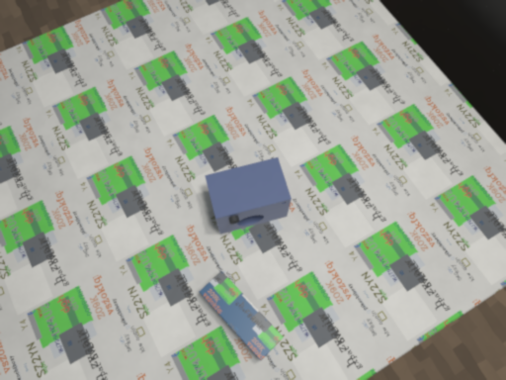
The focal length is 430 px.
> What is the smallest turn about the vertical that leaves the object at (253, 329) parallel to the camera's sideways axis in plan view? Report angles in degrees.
46
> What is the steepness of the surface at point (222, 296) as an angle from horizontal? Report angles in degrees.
0
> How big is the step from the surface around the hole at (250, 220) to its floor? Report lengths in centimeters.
1.0
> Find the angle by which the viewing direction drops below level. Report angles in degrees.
69
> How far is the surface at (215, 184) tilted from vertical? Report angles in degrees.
90
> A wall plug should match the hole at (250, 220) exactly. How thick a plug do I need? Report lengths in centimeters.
4.1
